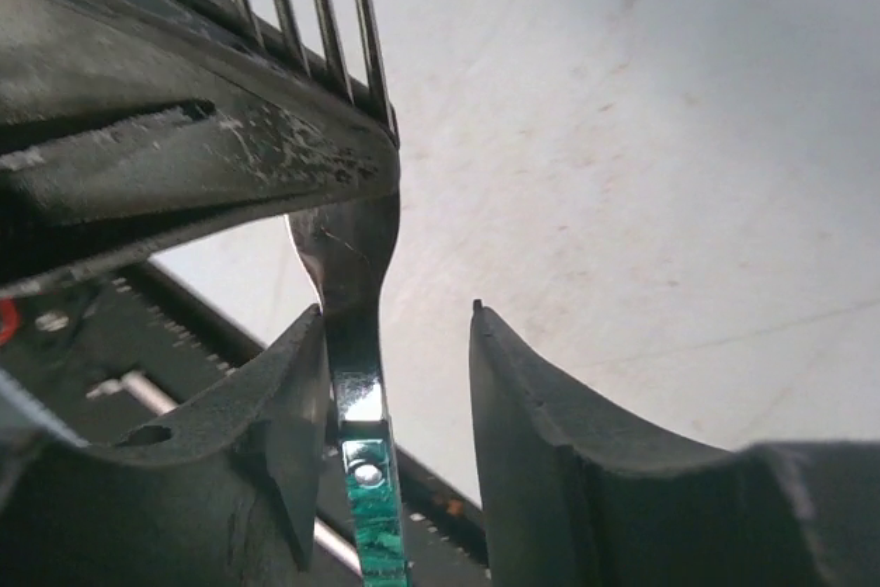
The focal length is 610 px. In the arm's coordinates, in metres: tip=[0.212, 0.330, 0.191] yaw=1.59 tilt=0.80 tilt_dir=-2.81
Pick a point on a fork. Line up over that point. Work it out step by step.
Fork: at (358, 252)
Going straight down, the gripper lands at: (400, 318)
Error right in the picture ≈ -0.003 m
Error up in the picture ≈ 0.019 m
Picture right, in the arm's axes = (cos(yaw), sin(yaw)) = (cos(1.59), sin(1.59)) = (-0.019, 1.000)
Picture up, in the arm's axes = (-sin(yaw), cos(yaw)) = (-1.000, -0.019)
Move = error right × picture right + error up × picture up = -0.003 × (-0.019, 1.000) + 0.019 × (-1.000, -0.019) = (-0.019, -0.003) m
Target = tip + move = (0.212, 0.330) + (-0.019, -0.003) = (0.193, 0.327) m
Length of the move = √((-0.019)² + (-0.003)²) = 0.019 m
Lined up to begin with (within 0.02 m)? 0.019 < 0.02, so yes
